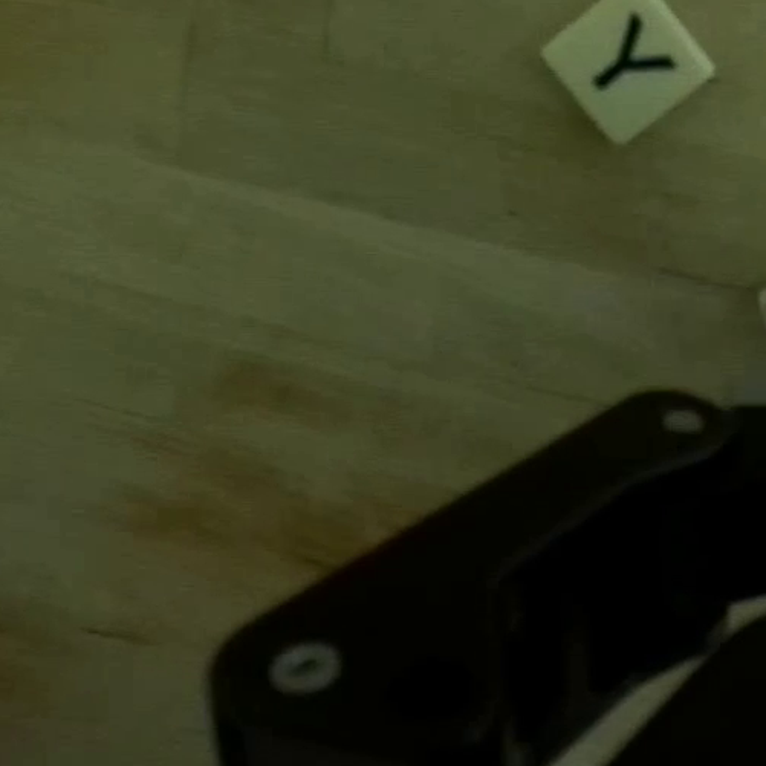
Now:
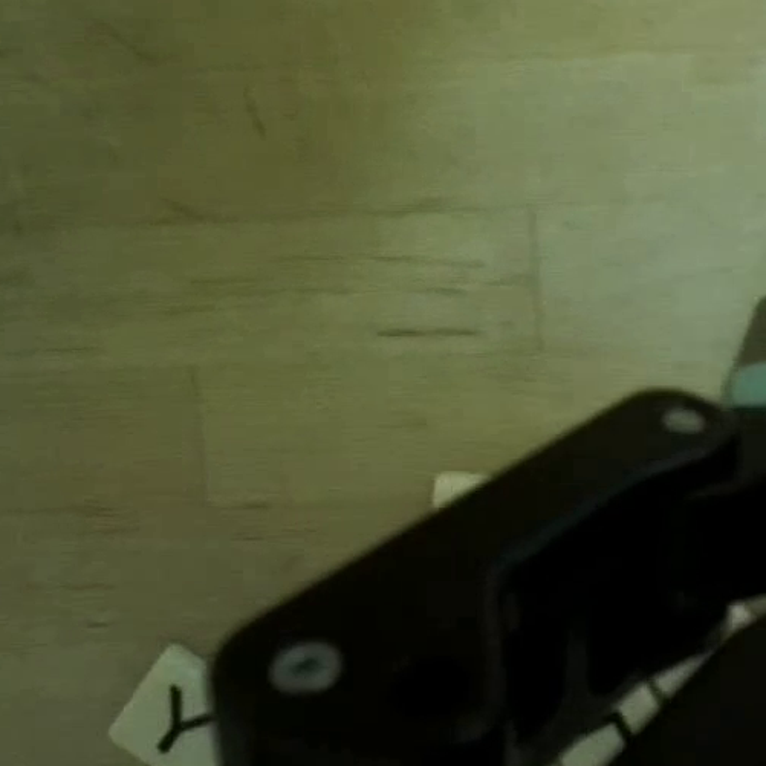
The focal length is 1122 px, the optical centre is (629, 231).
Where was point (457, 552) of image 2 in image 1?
on the gripper
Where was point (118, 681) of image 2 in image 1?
[557, 2]
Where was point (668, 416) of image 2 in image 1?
on the gripper
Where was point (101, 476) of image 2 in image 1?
out of view
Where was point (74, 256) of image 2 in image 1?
out of view
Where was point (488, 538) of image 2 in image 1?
on the gripper
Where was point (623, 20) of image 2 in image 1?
out of view
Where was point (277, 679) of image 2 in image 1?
on the gripper
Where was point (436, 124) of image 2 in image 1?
out of view
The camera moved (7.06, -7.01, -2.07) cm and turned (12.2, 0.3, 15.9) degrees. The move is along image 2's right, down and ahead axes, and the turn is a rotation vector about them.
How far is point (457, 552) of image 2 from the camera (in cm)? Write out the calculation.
Same point in image 1: it moves with the camera, so can't triangulate
Depth by eye ≈ 9.8 cm
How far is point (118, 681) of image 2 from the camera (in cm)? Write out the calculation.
Same point in image 1: (557, 2)
Lens distortion: small
Corrected for the turn = (557, 2) rotated by (-12.2, -0.3, -15.9) degrees = (526, 270)
Disparity in y = 270 - 681 = -411 px
Pixels from centre = 270 - 231 = 39 px
Depth = (focal length × move down - pixels from centre × move ahead) / disparity = (1122 × (-7.01) - 39 × (-2.07)) / (-411) = (-7865.22 - (-80.73)) / (-411) = -7784.49 / (-411) = 18.9 cm
